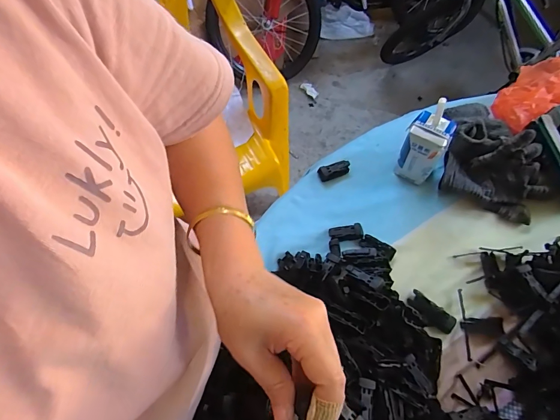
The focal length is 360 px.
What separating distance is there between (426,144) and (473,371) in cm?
28.2

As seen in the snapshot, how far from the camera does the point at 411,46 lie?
1730mm

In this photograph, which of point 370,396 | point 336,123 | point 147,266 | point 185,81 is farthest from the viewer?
point 336,123

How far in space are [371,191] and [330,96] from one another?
4.264ft

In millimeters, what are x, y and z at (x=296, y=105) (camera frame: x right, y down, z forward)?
(80, -498, 1712)

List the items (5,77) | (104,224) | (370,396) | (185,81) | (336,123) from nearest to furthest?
(5,77) → (104,224) → (185,81) → (370,396) → (336,123)

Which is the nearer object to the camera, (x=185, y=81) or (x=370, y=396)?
(x=185, y=81)

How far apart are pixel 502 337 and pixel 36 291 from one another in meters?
0.494

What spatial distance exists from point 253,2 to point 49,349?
1.716 m

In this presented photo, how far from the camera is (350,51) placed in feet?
6.117

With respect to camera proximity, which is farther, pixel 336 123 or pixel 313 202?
pixel 336 123

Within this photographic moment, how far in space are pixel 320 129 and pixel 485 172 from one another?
1.184 meters

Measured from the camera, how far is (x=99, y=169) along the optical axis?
7.03 inches

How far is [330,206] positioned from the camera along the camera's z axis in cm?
53.0

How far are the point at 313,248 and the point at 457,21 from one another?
1462mm

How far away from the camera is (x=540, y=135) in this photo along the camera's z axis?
49.6cm

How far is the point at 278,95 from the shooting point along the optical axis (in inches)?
38.61

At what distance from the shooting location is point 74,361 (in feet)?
0.564

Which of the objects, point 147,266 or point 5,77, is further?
point 147,266

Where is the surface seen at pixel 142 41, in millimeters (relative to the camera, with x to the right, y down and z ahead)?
(-81, -99, 212)

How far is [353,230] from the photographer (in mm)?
508

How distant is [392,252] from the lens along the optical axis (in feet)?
1.596

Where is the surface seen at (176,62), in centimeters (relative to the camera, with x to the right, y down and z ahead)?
(-6.8, -9.7, 23.7)
